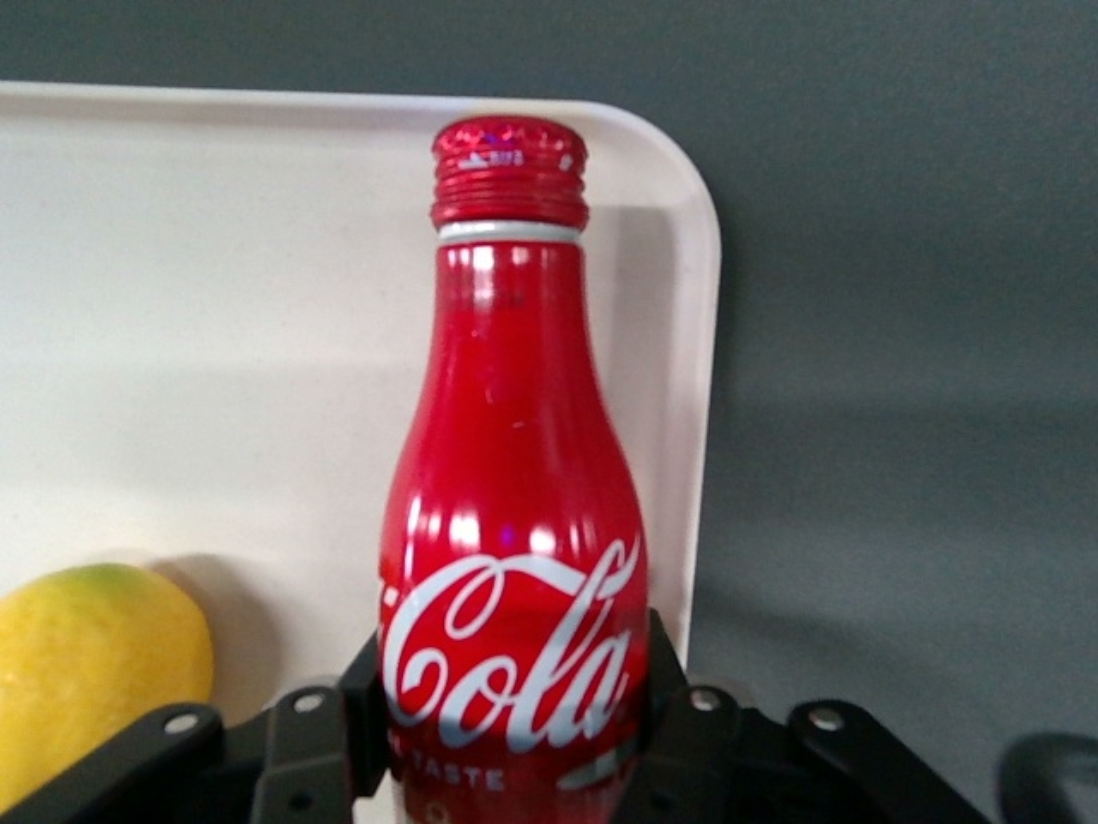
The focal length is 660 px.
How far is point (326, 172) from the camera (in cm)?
17.2
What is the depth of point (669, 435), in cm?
17.1
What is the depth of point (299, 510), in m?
0.181
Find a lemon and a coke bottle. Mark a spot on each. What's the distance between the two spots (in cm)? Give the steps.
Lemon: pixel (95, 670), depth ≈ 14.7 cm
Coke bottle: pixel (512, 533), depth ≈ 10.4 cm
Gap in the image plane ≈ 10.4 cm
Depth gap = 14.7 - 10.4 = 4.3 cm
Straight-line distance = sqrt(gap in the image plane^2 + depth gap^2) = sqrt(10.4^2 + 4.3^2) = 11.3 cm
